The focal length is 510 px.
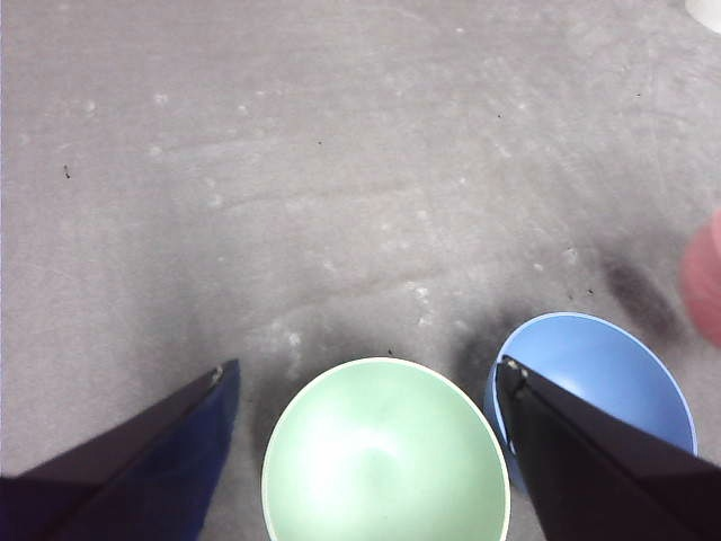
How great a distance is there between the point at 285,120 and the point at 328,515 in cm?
40.0

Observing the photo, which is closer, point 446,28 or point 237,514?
point 237,514

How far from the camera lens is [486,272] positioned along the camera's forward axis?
500mm

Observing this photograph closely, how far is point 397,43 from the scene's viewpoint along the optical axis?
67.6 centimetres

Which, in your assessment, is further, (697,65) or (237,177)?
(697,65)

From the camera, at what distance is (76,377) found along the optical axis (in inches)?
14.89

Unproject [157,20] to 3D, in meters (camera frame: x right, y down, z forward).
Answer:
(-0.252, -0.299, 0.612)

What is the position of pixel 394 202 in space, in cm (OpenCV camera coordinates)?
(2.7, -7.1, 52.7)

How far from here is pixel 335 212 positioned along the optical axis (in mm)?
506

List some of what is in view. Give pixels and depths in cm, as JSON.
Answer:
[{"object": "green bowl", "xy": [386, 455], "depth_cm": 38.8}]

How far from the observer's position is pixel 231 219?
0.479 metres

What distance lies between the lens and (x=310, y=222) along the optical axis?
49.4cm

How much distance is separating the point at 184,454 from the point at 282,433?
0.229 meters

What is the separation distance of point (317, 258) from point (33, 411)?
0.804ft

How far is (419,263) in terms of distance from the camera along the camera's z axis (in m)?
0.492

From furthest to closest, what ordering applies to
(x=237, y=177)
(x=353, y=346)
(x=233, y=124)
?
(x=233, y=124), (x=237, y=177), (x=353, y=346)

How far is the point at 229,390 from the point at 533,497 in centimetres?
7.2

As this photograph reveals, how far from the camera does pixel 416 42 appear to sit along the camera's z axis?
0.685 m
